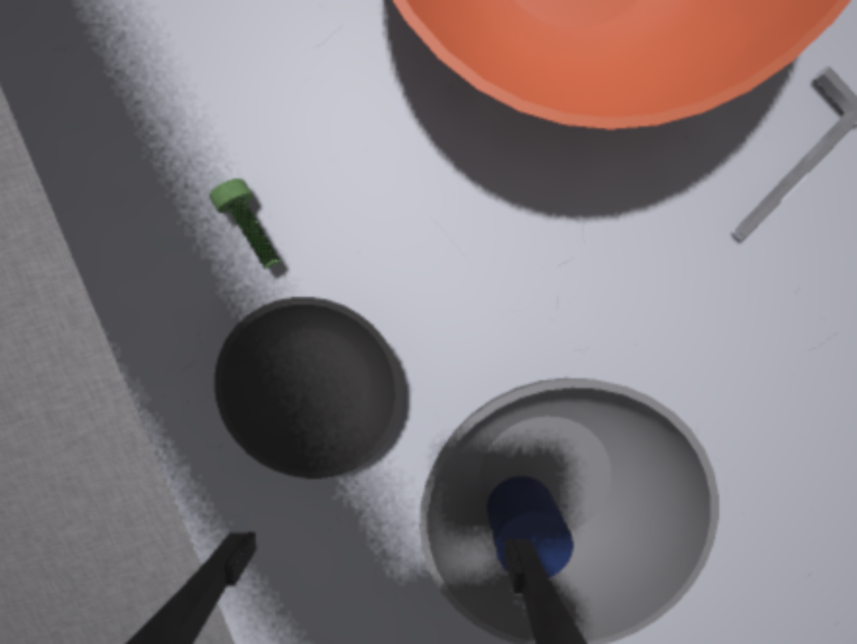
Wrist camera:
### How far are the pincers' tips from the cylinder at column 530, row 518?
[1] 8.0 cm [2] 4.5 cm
[1] 8.0 cm

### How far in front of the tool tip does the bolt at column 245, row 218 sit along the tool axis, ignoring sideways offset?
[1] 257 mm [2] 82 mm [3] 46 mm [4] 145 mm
[2] 82 mm

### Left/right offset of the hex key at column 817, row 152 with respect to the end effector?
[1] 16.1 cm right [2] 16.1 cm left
[1] 16.1 cm right

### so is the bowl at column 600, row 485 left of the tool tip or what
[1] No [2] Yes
[1] No

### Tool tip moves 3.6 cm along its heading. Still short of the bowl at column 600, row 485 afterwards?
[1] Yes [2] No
[1] Yes

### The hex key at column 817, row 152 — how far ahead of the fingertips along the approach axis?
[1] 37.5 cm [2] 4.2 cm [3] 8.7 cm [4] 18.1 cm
[3] 8.7 cm

